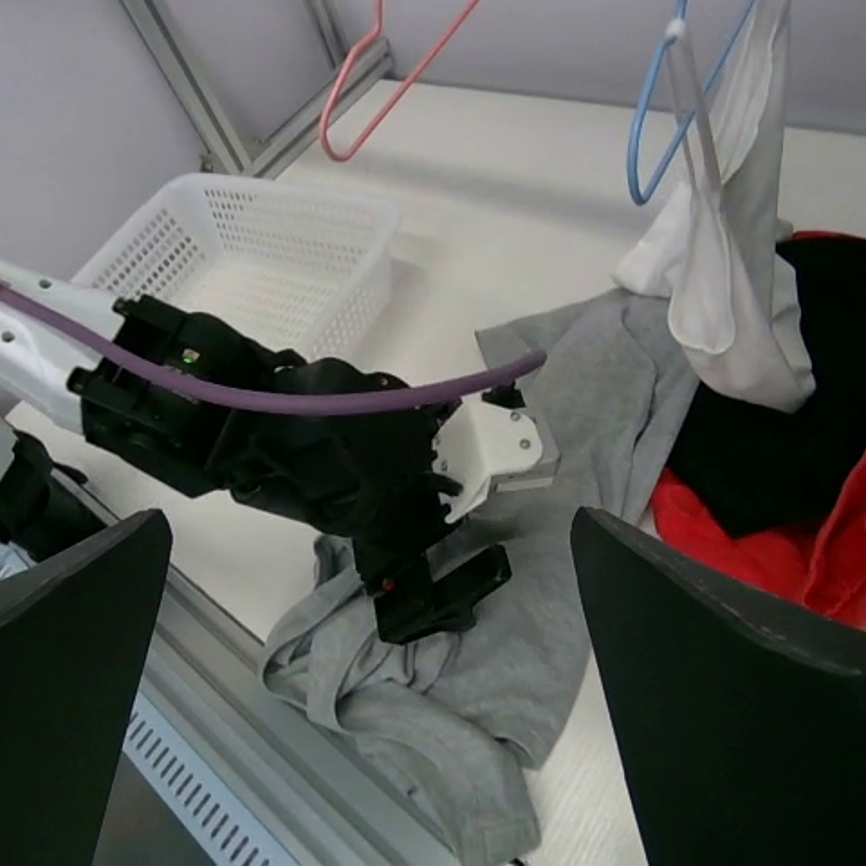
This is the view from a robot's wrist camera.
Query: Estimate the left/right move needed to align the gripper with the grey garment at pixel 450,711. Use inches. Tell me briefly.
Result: Probably 2.1 inches to the right.
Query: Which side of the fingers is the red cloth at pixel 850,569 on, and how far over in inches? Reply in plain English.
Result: For the red cloth at pixel 850,569: 10.1 inches to the right.
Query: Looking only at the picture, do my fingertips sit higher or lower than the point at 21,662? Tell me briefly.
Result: The fingertips are higher in the picture.
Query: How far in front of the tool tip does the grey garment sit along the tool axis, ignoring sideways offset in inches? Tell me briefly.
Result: 3.1 inches.
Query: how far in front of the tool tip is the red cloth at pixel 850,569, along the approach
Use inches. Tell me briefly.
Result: Looks like 4.0 inches.
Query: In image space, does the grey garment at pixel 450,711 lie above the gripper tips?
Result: No.
